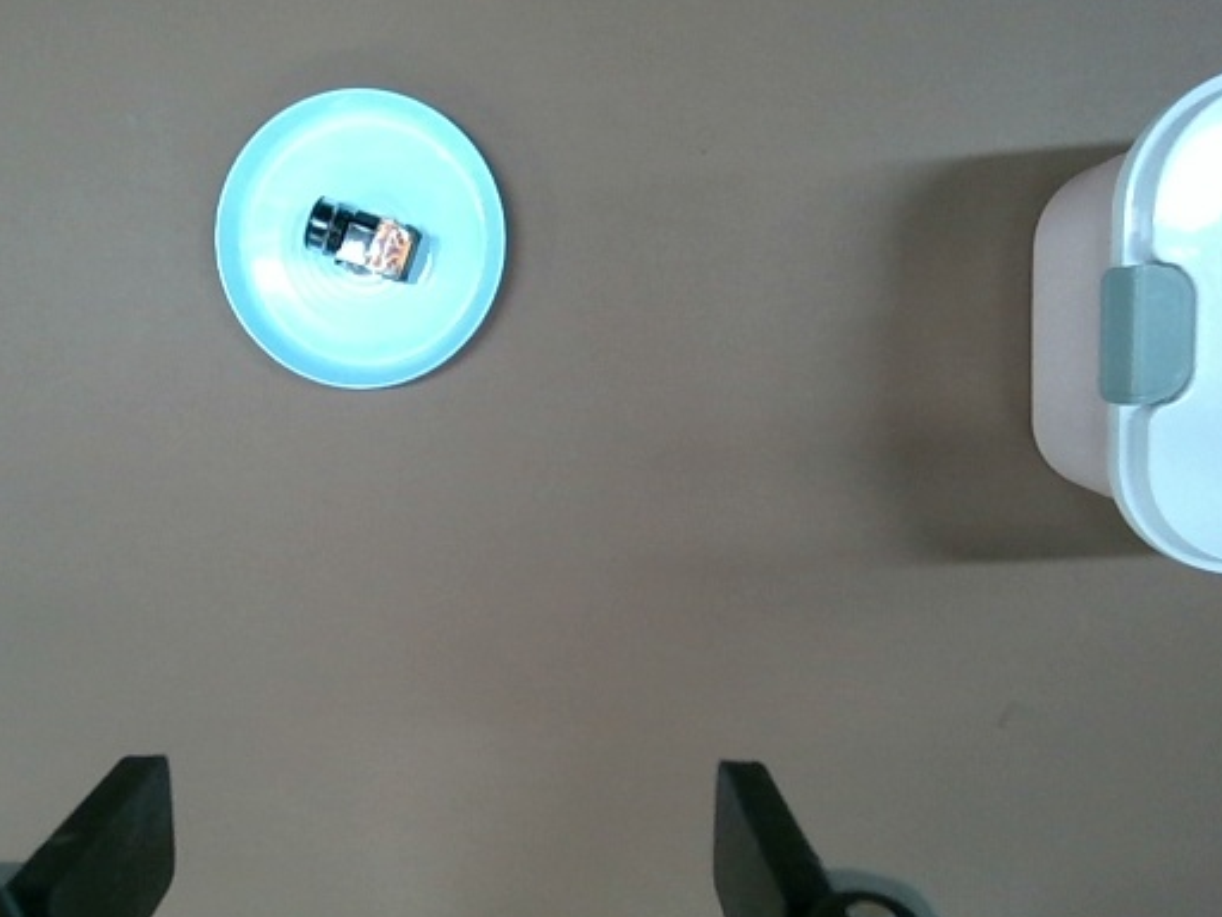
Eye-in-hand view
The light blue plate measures 7.4 inches across.
